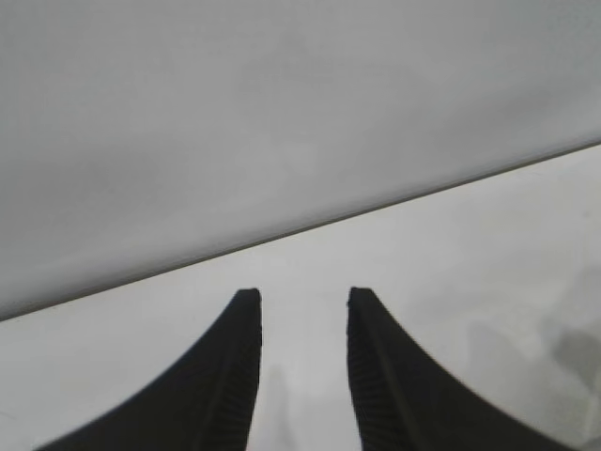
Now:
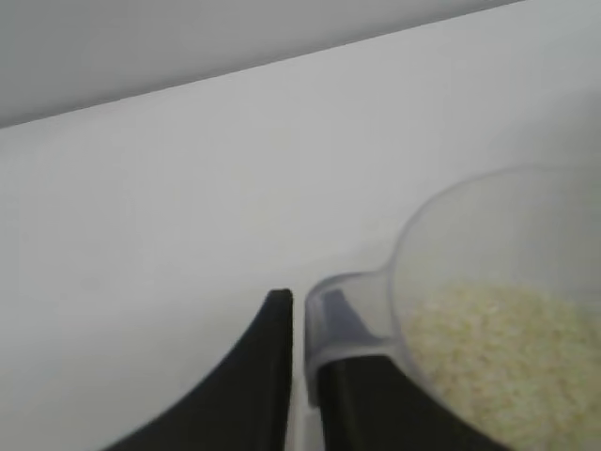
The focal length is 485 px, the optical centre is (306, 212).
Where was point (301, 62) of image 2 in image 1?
[110, 303]
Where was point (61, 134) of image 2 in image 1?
out of view
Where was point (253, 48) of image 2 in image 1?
[46, 270]
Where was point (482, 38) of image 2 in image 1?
[320, 283]
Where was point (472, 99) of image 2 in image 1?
[297, 405]
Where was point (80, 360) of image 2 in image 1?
out of view
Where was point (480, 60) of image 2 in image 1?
[313, 327]
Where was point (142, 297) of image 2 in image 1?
out of view
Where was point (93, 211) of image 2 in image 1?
out of view
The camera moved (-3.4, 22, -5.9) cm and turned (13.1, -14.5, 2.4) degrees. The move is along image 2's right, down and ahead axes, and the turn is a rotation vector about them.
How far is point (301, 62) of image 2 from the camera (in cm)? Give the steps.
Match in image 1: (110, 303)
Lens distortion: small
Without the rotation = (110, 303) rotated by (-13.1, 14.5, -2.4) degrees = (240, 421)
Shift in y = 421 - 62 = 359 px
Pixels from centre = 421 - 212 = 209 px
Depth = (focal length × move down - pixels from centre × move ahead) / shift = (485 × 22 - 209 × (-5.9)) / 359 = (10670 - (-1233.1)) / 359 = 11903.1 / 359 = 33.2 cm
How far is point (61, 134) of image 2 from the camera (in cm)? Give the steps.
Match in image 1: out of view, so can't triangulate
Estimated depth ≈ 30.6 cm
